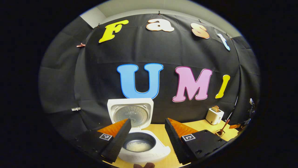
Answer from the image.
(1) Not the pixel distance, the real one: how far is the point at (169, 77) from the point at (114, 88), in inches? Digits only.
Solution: 17.4
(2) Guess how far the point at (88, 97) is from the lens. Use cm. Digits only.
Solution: 54.5
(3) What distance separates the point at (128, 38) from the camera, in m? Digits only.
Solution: 0.480
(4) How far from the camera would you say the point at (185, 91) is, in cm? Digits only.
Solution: 53.0
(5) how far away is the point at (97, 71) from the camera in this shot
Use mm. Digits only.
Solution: 541
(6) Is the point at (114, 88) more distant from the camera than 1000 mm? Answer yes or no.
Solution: No.
